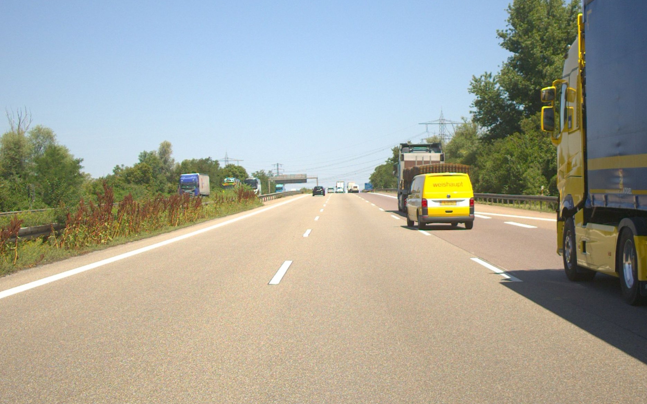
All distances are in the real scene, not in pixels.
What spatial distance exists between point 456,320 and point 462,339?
1.54 m

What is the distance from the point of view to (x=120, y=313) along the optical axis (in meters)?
14.1

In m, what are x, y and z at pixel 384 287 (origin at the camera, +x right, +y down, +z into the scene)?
(0.90, 1.24, 17.43)

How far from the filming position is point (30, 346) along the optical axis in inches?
450

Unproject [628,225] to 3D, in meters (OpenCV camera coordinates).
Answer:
(3.95, 0.30, 15.35)

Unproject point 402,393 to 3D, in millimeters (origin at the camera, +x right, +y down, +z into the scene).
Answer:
(567, 1368, 8534)

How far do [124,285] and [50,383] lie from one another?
8.99m

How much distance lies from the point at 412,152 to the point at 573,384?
58.1 metres

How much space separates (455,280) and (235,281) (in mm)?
3446

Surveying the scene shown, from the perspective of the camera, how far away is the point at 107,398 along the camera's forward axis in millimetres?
8488

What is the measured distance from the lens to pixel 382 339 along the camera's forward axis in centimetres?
1150

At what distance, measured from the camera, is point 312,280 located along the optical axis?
18733 millimetres

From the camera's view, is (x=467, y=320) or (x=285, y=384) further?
(x=467, y=320)

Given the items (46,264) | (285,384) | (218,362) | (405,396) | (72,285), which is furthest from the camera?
(46,264)

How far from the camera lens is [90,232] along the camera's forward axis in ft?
97.6

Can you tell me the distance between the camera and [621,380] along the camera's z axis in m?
8.95

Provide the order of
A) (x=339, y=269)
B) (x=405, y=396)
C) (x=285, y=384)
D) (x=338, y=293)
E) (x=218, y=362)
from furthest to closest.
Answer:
(x=339, y=269) → (x=338, y=293) → (x=218, y=362) → (x=285, y=384) → (x=405, y=396)

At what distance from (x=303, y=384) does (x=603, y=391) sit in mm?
2212

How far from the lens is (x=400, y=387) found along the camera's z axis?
8841 mm

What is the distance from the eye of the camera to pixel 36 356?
10.7 meters

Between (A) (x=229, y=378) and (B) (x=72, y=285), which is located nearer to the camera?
(A) (x=229, y=378)

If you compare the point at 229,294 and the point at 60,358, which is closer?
the point at 60,358

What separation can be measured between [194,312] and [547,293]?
487cm
